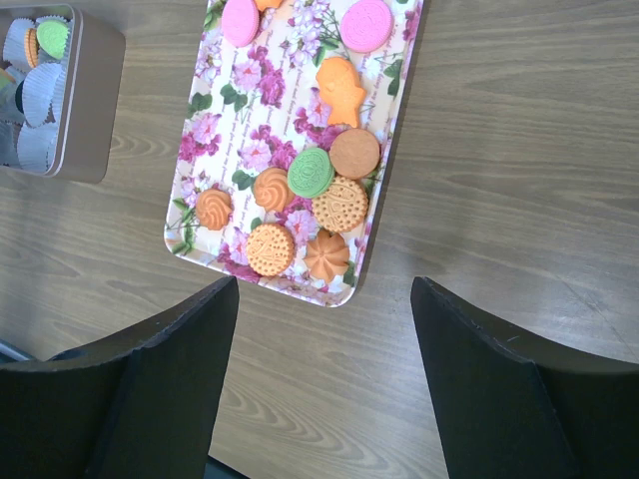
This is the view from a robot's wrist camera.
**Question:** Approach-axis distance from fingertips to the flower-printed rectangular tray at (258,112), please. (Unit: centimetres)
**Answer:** 24.7 centimetres.

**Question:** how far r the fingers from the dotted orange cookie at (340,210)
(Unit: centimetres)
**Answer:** 18.1 centimetres.

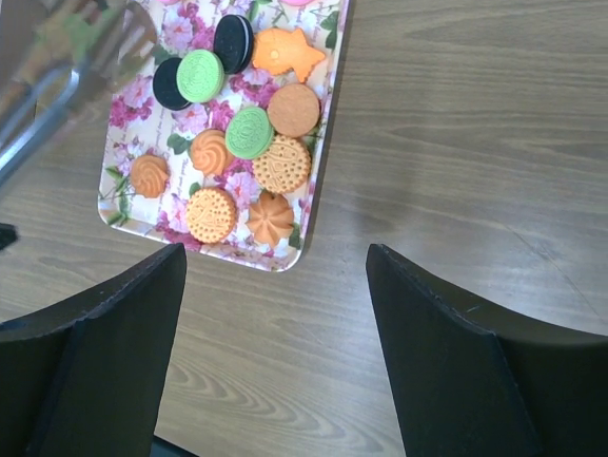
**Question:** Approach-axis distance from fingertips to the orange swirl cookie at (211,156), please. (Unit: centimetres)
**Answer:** 17.2 centimetres.

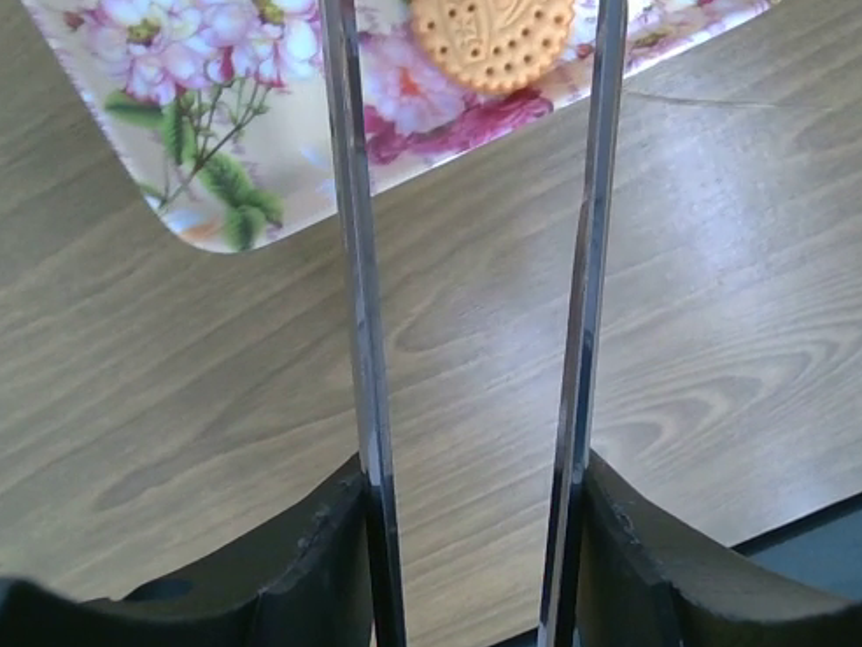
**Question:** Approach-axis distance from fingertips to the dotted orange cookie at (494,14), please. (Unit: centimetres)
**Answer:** 12.3 centimetres.

